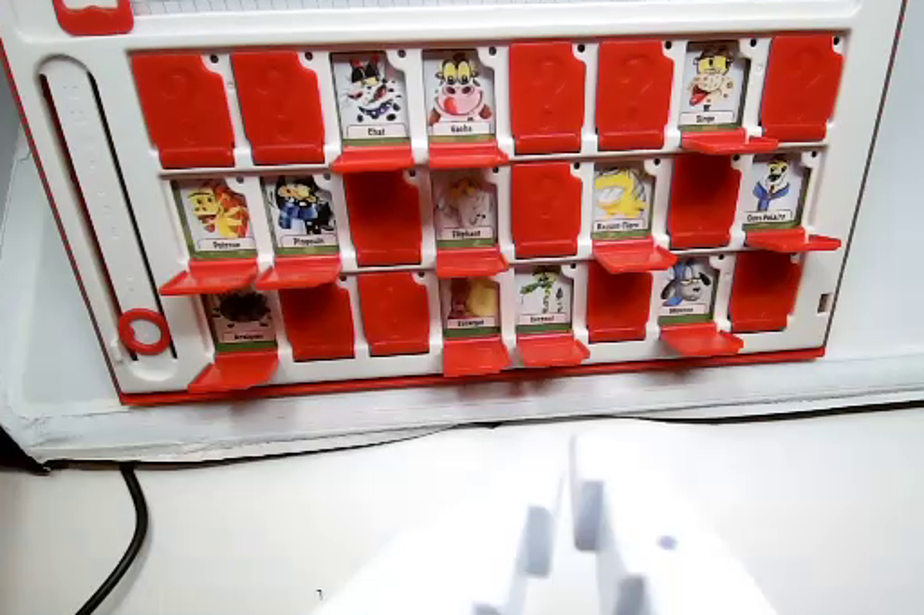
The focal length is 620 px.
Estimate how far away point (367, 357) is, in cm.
26.8
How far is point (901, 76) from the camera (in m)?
0.260
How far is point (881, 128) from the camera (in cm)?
26.7
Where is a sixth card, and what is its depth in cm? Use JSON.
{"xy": [630, 92], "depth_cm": 22.9}
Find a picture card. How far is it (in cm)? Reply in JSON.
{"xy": [711, 87], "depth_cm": 23.8}
